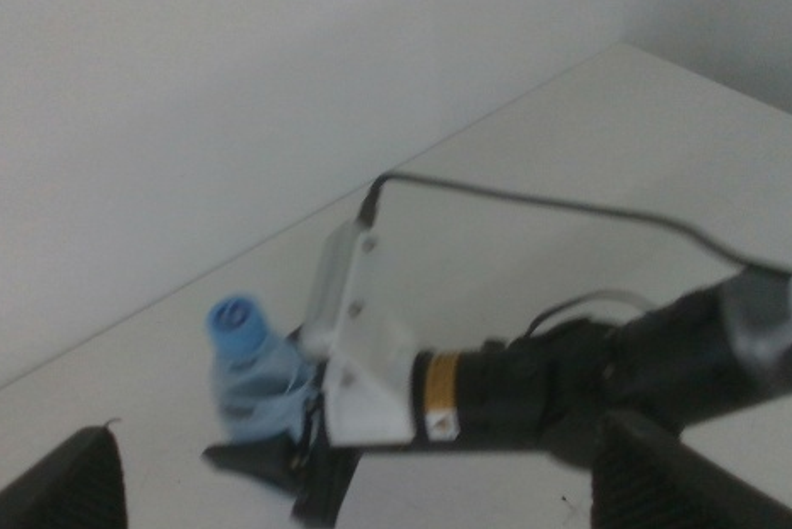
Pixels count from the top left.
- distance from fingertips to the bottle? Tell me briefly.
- 301 mm.
